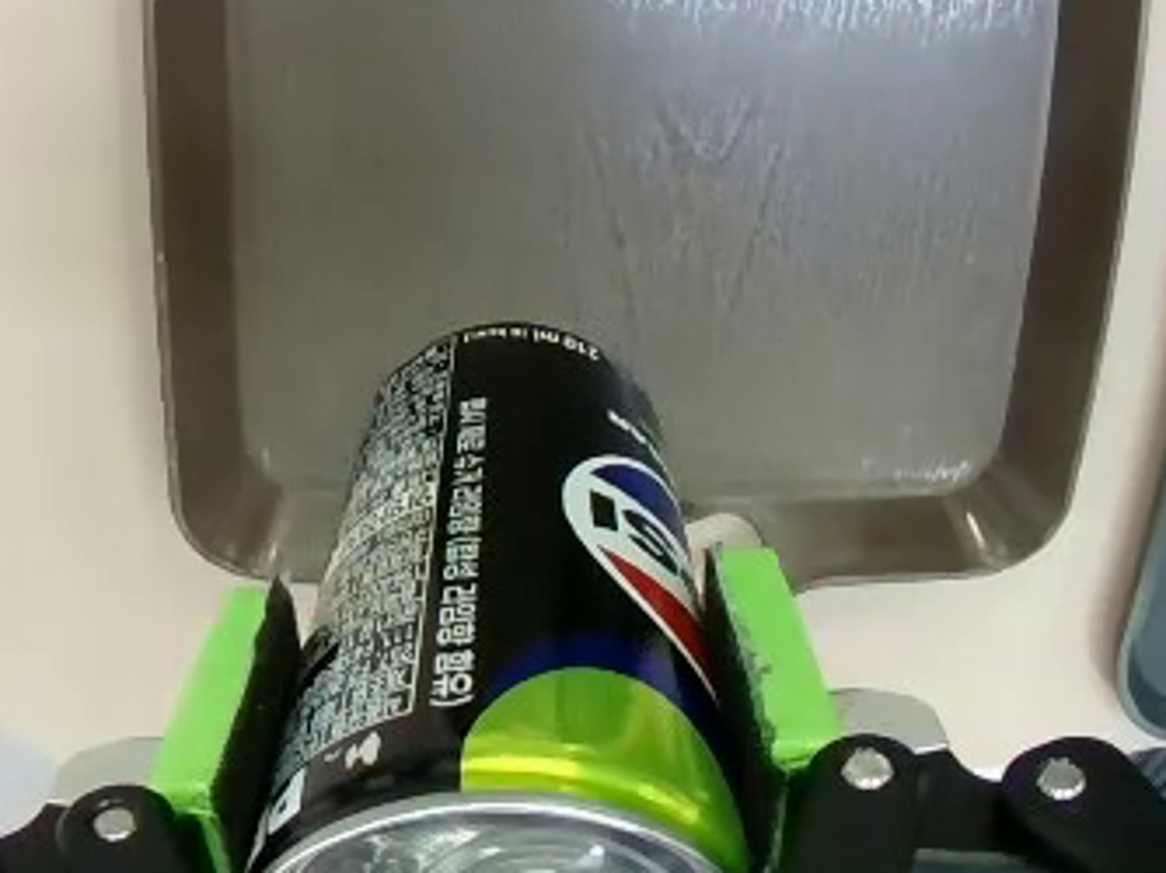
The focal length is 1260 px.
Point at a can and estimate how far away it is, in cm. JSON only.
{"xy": [500, 836], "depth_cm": 9.5}
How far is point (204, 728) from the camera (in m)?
0.112
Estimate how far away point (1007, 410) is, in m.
0.393
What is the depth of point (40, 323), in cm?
38.4
